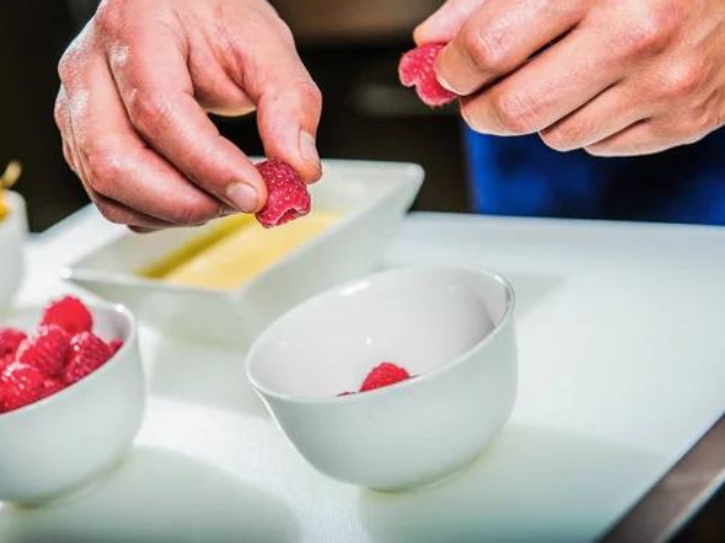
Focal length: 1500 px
(1) Find which of the raspberry at <282, 195> and the square white dish lies farther from the camera.
Solution: The square white dish
(2) Camera distance of the bowl of raspberries at <394, 373>?
Solution: Approx. 22 in
(3) Is point <708, 68> less than 55 in out from the lens? Answer yes or no.
Solution: Yes
(4) Depth reading at point <159, 15>?
Solution: Approx. 24 in
(5) Tell me the distance from the viewpoint to point <605, 108>.
Solution: Approx. 23 in
(6) Compute the depth of point <499, 96> in camera coordinates.
Solution: Approx. 23 in
(7) Measure the straight-line distance from the square white dish at <279, 282> to point <159, 15>.
Solution: Approx. 5 in
